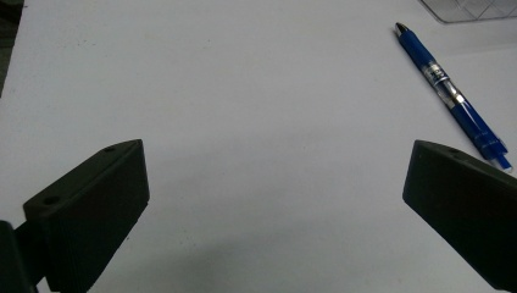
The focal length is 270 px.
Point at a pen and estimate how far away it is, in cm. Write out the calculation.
Pixel: (451, 94)
Opposite edges: (396, 31), (509, 170)
Size in the image = √((509 - 396)² + (170 - 31)²) = 179 px
Physical size ≈ 14.2 cm
Distance = focal length · physical size / size in the image = 270 · 14.2 / 179 = 21.4 cm
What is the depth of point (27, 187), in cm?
13.3
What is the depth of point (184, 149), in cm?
15.6
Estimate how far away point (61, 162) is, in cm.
14.2
